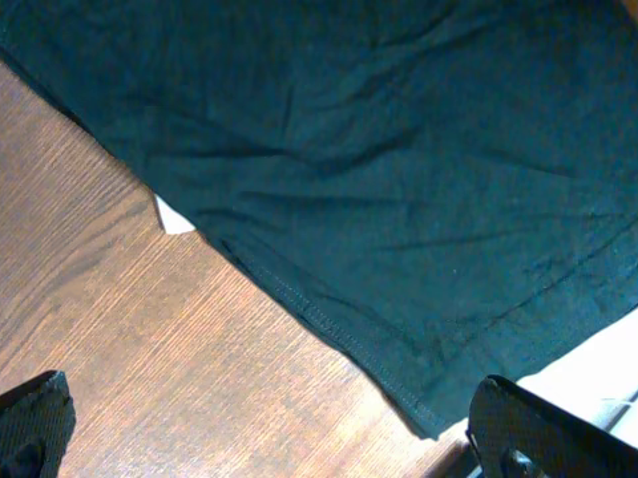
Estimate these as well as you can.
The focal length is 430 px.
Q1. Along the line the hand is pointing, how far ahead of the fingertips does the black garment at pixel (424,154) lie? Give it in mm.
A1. Approx. 232 mm.

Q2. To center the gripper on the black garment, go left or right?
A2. Going by the photo, right.

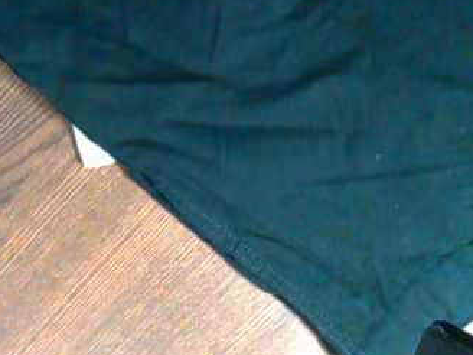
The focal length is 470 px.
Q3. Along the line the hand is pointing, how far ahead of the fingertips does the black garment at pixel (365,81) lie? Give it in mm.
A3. Approx. 232 mm.

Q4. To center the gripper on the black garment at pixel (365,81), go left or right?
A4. Going by the photo, right.

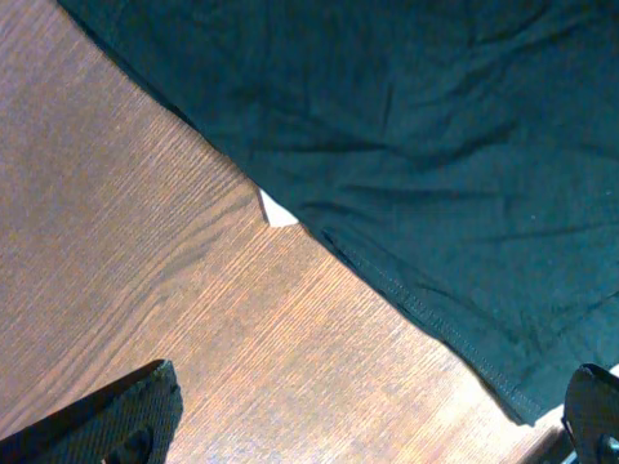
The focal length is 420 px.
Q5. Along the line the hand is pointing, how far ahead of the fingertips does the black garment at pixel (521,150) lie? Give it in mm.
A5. Approx. 232 mm.

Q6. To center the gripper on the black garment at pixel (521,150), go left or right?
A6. Going by the photo, right.

